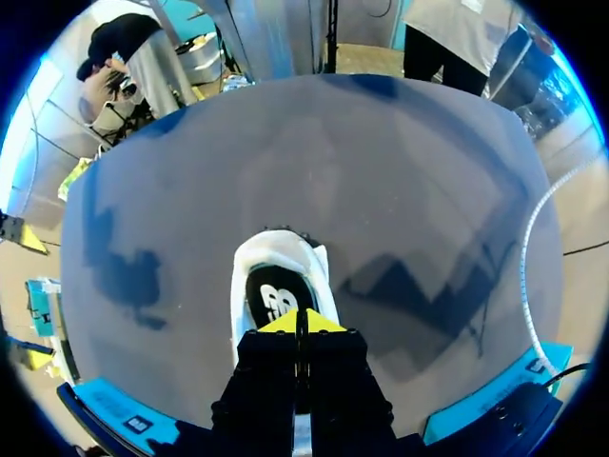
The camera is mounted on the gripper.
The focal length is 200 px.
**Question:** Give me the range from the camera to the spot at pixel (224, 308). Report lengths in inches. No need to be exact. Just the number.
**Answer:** 9

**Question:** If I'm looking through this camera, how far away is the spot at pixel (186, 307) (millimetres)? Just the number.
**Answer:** 240

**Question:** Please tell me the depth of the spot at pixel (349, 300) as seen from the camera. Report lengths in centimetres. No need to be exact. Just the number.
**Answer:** 23

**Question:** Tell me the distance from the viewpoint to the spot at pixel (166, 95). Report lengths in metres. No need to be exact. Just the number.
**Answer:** 0.94

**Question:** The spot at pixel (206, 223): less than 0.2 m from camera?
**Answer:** no

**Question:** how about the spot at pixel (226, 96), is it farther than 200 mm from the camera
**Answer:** yes

